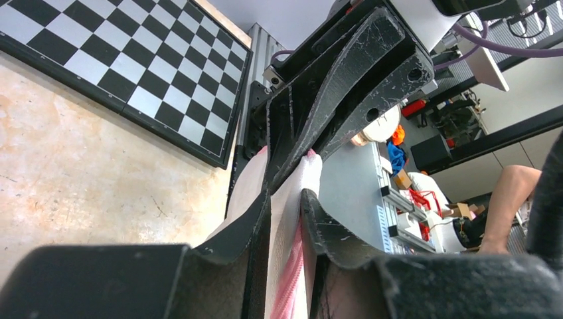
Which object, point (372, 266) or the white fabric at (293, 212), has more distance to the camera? The white fabric at (293, 212)
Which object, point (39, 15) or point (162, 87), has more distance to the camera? Point (162, 87)
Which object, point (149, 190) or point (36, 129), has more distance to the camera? Point (149, 190)
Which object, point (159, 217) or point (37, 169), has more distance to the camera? Point (159, 217)
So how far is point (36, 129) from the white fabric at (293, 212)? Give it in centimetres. 30.7cm
